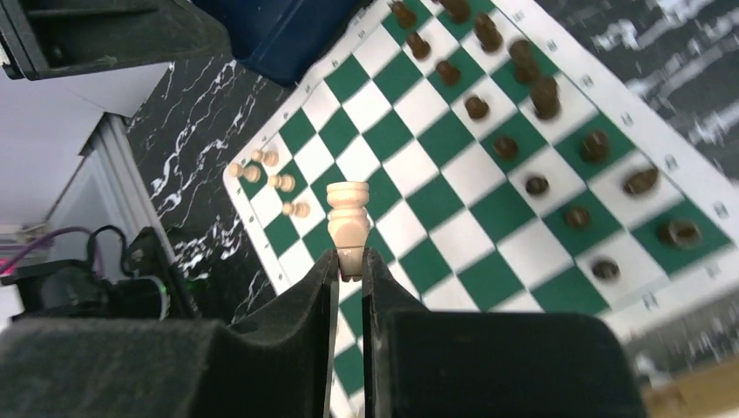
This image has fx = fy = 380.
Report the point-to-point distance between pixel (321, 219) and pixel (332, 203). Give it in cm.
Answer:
21.6 centimeters.
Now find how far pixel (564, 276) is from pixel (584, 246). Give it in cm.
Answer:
2.4 centimeters.
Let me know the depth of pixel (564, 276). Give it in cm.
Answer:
25.6 centimeters.
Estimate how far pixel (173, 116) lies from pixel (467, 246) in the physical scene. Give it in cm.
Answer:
41.8 centimeters.
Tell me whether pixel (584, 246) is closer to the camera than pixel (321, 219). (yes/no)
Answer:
Yes.
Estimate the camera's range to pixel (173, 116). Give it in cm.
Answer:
49.2 centimeters.
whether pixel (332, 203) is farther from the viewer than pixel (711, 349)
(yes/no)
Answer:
No.
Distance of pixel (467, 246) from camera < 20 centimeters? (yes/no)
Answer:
No.
